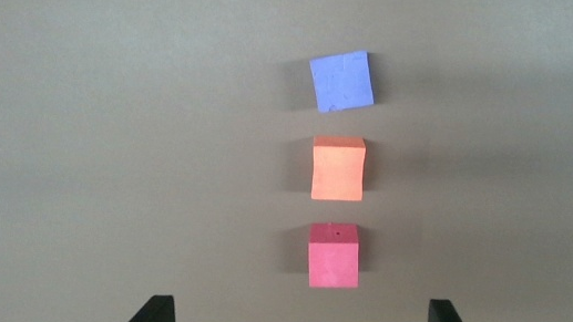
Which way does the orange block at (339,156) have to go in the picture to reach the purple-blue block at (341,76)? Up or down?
Up.
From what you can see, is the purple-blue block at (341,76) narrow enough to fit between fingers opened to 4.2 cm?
Nope.
